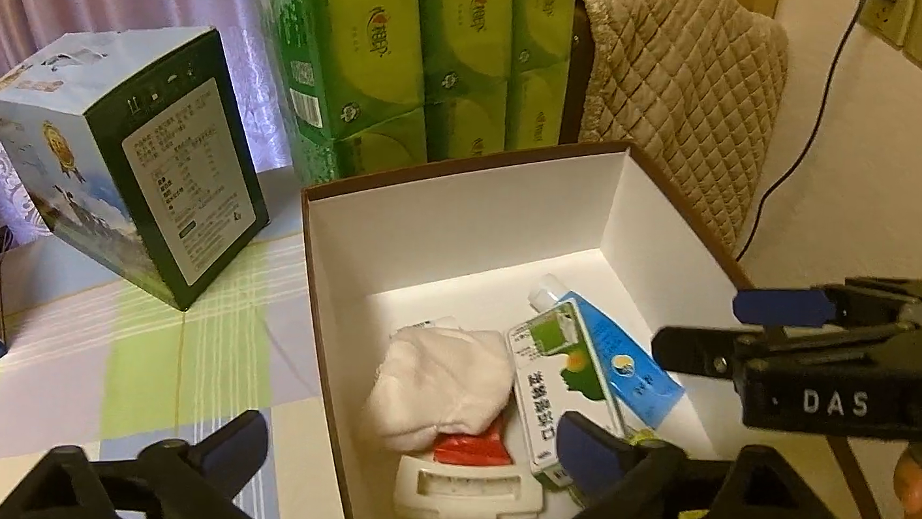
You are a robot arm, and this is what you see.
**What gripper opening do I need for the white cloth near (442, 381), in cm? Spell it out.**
Eight centimetres

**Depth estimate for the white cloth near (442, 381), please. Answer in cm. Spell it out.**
Twenty-eight centimetres

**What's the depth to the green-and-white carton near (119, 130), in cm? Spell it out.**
Twenty-six centimetres

